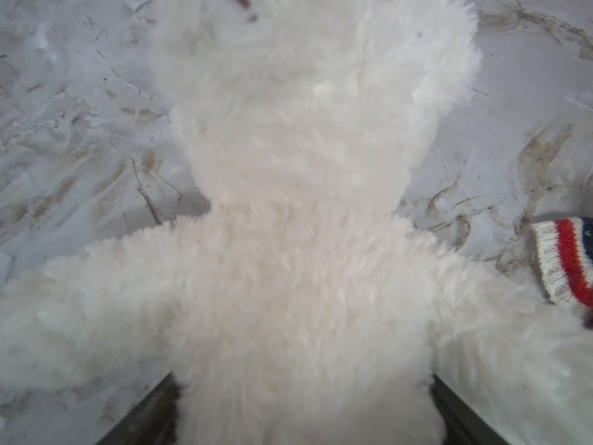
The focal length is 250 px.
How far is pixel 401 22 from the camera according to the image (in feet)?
0.267

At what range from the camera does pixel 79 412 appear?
12.4 cm

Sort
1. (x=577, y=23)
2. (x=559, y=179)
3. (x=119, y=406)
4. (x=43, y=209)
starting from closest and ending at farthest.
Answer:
(x=119, y=406) → (x=43, y=209) → (x=559, y=179) → (x=577, y=23)

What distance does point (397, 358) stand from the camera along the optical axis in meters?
0.069

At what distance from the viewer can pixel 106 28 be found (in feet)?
0.637

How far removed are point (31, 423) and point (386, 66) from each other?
0.220 m

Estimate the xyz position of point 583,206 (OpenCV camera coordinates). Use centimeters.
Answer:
(19.5, -1.0, 17.0)

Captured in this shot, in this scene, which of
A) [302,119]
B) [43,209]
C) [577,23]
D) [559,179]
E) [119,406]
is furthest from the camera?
[577,23]

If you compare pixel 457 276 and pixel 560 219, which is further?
pixel 560 219

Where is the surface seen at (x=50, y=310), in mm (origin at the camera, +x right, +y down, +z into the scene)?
(-72, 24, 72)

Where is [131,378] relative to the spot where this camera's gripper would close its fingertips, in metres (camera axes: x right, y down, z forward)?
(-0.088, 0.022, 0.038)

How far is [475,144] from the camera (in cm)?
17.9

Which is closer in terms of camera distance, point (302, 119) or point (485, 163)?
point (302, 119)

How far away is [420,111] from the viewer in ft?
0.297

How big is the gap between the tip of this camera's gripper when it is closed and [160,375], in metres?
0.085

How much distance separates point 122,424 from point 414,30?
0.453 feet

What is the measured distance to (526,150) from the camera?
18.0cm

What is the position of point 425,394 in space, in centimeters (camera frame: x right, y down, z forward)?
(3.7, 4.6, 7.0)

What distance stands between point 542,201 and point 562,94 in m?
0.090

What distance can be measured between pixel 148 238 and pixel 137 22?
20.0 cm

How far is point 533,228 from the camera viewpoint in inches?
6.21

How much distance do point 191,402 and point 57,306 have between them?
1.89 inches

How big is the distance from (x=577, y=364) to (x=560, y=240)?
13.1 cm

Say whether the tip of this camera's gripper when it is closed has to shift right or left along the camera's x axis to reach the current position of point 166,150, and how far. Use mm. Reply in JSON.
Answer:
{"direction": "left", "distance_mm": 86}

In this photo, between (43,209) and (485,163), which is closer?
(43,209)

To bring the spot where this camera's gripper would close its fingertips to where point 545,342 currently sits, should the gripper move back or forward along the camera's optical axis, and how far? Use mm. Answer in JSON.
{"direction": "back", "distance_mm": 27}

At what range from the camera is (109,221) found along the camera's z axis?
153 mm
